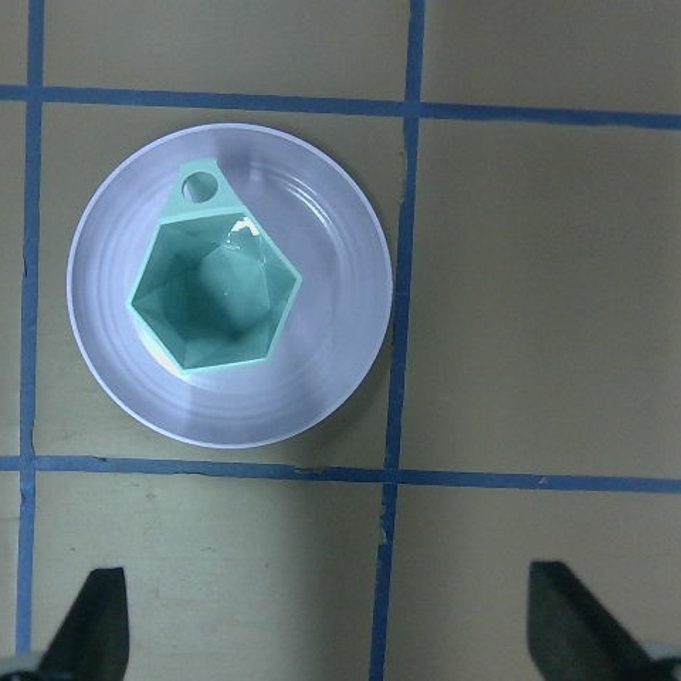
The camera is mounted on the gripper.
How far does the TCP still need to travel forward to reach the level of the cup? Use cm. No need to be exact. 28cm.
How far above or below the gripper's pointing line is the cup in the wrist camera image? Use cm. No need to be exact. 6cm up.
Distance the end effector must still advance to come level with the plate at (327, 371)? Use cm. No need to be exact. 27cm.
Is the plate on the gripper's right or left side? Right.
What's the vertical misalignment between the gripper heading and the plate, seen in the wrist cam? Use cm. No need to be exact. 1cm up.
